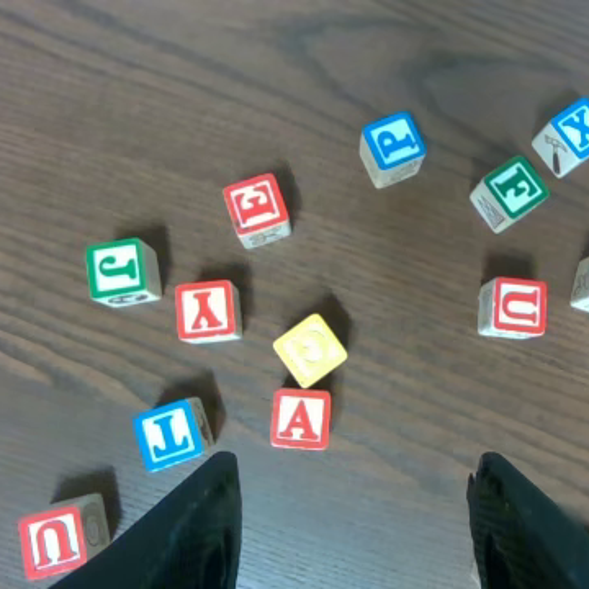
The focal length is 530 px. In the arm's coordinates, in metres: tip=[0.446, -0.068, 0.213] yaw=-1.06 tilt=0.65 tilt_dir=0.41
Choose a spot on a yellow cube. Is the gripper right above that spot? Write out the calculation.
Yellow cube: pixel (310, 350)
Where the gripper would land: (321, 424)
Error right in the picture ≈ -0.007 m
Error up in the picture ≈ 0.038 m
Picture right, in the arm's axes = (cos(yaw), sin(yaw)) = (cos(-1.06), sin(-1.06)) = (0.489, -0.872)
Picture up, in the arm's axes = (-sin(yaw), cos(yaw)) = (0.872, 0.489)
Move = error right * picture right + error up * picture up = -0.007 * (0.489, -0.872) + 0.038 * (0.872, 0.489) = (0.030, 0.025) m
Target = tip + move = (0.446, -0.068) + (0.030, 0.025) = (0.476, -0.043) m
Length of the move = sqrt(0.030^2 + 0.025^2) = 0.039 m
Lined up (within 0.02 m)? 0.039 >= 0.02, so no
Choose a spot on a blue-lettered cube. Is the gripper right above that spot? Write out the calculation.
Blue-lettered cube: pixel (575, 133)
Where the gripper would land: (321, 424)
Error right in the picture ≈ 0.145 m
Error up in the picture ≈ 0.170 m
Picture right, in the arm's axes = (cos(yaw), sin(yaw)) = (cos(-1.06), sin(-1.06)) = (0.489, -0.872)
Picture up, in the arm's axes = (-sin(yaw), cos(yaw)) = (0.872, 0.489)
Move = error right * picture right + error up * picture up = 0.145 * (0.489, -0.872) + 0.170 * (0.872, 0.489) = (0.219, -0.043) m
Target = tip + move = (0.446, -0.068) + (0.219, -0.043) = (0.665, -0.111) m
Length of the move = sqrt(0.219^2 + (-0.043)^2) = 0.223 m
Lined up (within 0.02 m)? 0.223 >= 0.02, so no
